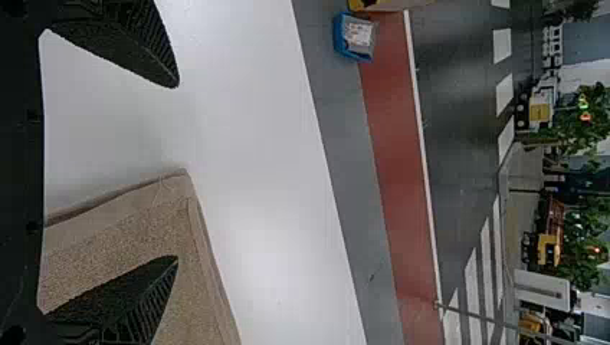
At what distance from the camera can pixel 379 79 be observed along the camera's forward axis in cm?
219.9

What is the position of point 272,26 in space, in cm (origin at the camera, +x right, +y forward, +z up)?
(-3.5, 33.7, 15.7)

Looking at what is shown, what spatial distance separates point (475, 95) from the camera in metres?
4.426

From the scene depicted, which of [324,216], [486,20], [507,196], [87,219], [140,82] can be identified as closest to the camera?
[87,219]

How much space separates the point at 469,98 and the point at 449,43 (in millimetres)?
1021

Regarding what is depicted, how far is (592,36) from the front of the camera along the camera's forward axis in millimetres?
10556

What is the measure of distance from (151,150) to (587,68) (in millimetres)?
14784

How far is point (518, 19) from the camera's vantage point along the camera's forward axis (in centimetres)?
769.2

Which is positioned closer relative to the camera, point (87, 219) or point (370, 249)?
point (87, 219)

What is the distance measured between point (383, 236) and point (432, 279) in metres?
1.262

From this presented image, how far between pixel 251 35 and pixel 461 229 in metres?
4.224

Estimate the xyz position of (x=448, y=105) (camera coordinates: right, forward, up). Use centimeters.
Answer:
(157.8, 342.4, 72.5)

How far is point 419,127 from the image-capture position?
2.796 meters

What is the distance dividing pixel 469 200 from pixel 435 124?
171.1cm

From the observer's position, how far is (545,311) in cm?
728.3

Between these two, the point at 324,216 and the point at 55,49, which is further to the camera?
the point at 324,216

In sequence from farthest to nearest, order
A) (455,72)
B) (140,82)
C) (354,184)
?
(455,72)
(354,184)
(140,82)

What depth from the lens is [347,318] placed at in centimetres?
45.4

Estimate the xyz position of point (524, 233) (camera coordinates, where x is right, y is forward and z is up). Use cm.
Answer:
(579.9, 816.3, -165.3)

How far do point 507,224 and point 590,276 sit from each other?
3.959m

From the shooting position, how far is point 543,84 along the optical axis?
27.939 feet

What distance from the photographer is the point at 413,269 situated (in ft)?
9.027

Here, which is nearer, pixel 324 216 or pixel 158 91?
pixel 158 91
